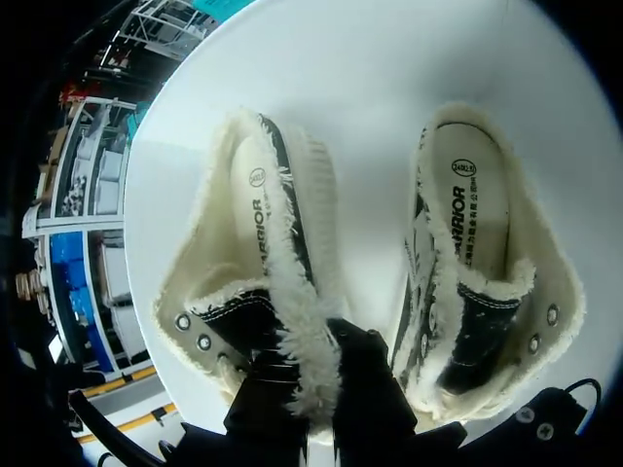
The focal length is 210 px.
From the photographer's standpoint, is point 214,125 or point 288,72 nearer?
point 288,72

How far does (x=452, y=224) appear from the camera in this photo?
0.371ft

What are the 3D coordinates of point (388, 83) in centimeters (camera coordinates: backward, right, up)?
(-11.8, 5.5, 12.1)

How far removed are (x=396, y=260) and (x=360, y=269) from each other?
0.103 ft

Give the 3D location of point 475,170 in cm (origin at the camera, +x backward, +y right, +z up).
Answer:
(-10.5, 10.8, 4.8)

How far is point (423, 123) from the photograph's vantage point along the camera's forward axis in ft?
0.443

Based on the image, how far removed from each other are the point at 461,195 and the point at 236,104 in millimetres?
174

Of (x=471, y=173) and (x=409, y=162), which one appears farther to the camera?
(x=409, y=162)

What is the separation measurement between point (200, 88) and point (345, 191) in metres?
0.141

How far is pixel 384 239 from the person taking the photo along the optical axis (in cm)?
15.8

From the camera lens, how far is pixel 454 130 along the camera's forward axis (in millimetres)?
103

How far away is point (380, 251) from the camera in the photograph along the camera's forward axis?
0.160 meters

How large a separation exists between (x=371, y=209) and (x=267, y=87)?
125 millimetres

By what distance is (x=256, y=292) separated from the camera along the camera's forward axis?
0.081 m

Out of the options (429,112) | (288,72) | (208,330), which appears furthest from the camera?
(429,112)

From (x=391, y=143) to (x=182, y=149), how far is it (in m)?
0.193

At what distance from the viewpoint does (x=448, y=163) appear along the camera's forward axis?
0.110 metres

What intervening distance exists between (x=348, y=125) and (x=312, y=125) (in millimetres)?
35

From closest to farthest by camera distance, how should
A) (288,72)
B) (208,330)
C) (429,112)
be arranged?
(208,330) → (288,72) → (429,112)

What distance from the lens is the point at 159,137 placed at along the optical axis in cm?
12.3

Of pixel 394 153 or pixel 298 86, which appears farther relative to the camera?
pixel 394 153

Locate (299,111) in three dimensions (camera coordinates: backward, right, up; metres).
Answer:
(-0.150, -0.016, 0.109)

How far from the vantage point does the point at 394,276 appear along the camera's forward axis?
0.155 meters
